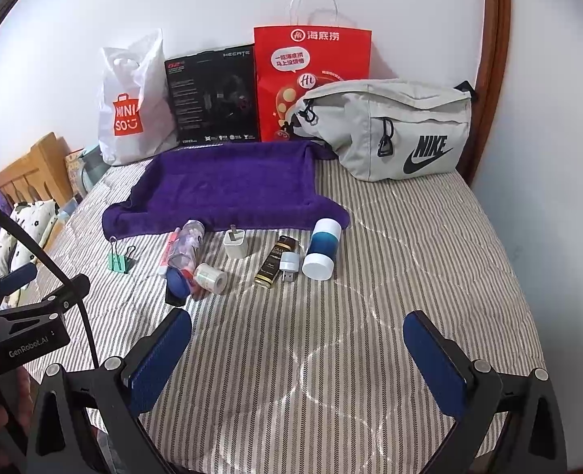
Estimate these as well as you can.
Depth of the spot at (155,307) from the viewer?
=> 271 mm
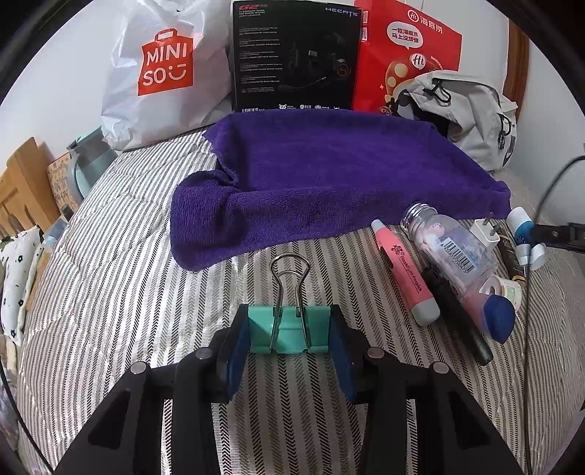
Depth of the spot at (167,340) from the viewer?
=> 114 mm
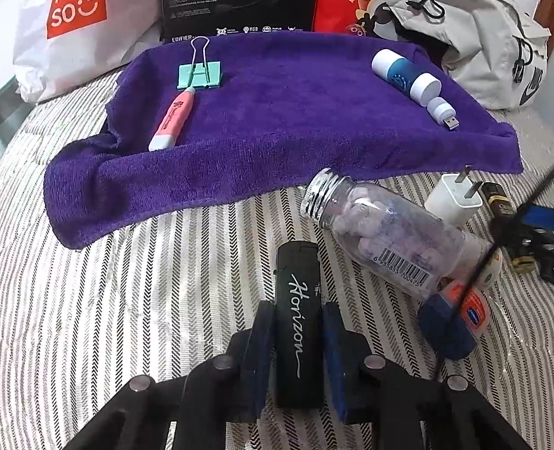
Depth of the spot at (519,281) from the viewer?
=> 134 mm
